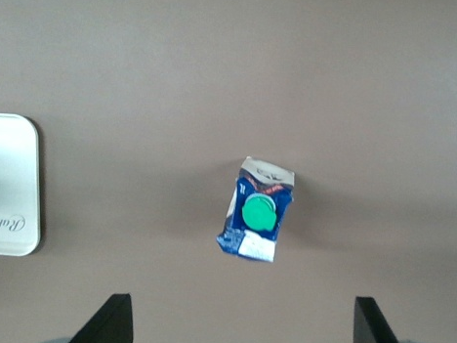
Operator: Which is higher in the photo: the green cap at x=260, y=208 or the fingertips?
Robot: In the photo, the green cap at x=260, y=208 appears higher than the fingertips.
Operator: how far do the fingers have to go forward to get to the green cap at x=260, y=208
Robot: 8.1 inches from the fingertips.
